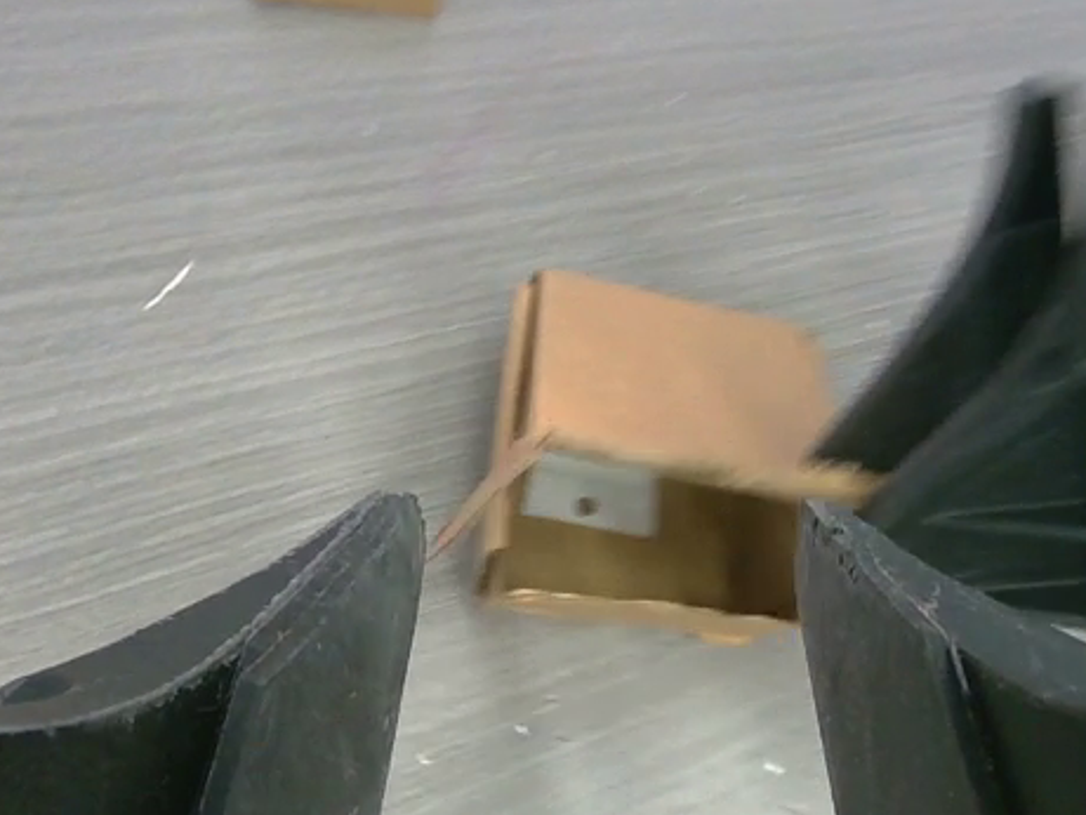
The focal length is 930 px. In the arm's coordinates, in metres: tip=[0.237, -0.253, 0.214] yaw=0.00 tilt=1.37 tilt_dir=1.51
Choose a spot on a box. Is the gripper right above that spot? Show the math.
Box: at (660, 420)
Spot straight below the gripper: (458, 720)
Error right in the picture ≈ 0.042 m
Error up in the picture ≈ 0.072 m
Picture right, in the arm's axes = (cos(yaw), sin(yaw)) = (cos(0.00), sin(0.00)) = (1.000, 0.000)
Picture up, in the arm's axes = (-sin(yaw), cos(yaw)) = (0.000, 1.000)
Move = error right × picture right + error up × picture up = 0.042 × (1.000, 0.000) + 0.072 × (0.000, 1.000) = (0.042, 0.072) m
Target = tip + move = (0.237, -0.253) + (0.042, 0.072) = (0.279, -0.181) m
Length of the move = √(0.042² + 0.072²) = 0.083 m
Lined up (within 0.02 m)? 0.083 ≥ 0.02, so no
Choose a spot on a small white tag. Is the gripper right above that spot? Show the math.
Small white tag: at (575, 491)
Spot straight below the gripper: (458, 720)
Error right in the picture ≈ 0.037 m
Error up in the picture ≈ 0.084 m
Picture right, in the arm's axes = (cos(yaw), sin(yaw)) = (cos(0.00), sin(0.00)) = (1.000, 0.000)
Picture up, in the arm's axes = (-sin(yaw), cos(yaw)) = (0.000, 1.000)
Move = error right × picture right + error up × picture up = 0.037 × (1.000, 0.000) + 0.084 × (0.000, 1.000) = (0.037, 0.084) m
Target = tip + move = (0.237, -0.253) + (0.037, 0.084) = (0.274, -0.169) m
Length of the move = √(0.037² + 0.084²) = 0.092 m
Lined up (within 0.02 m)? 0.092 ≥ 0.02, so no
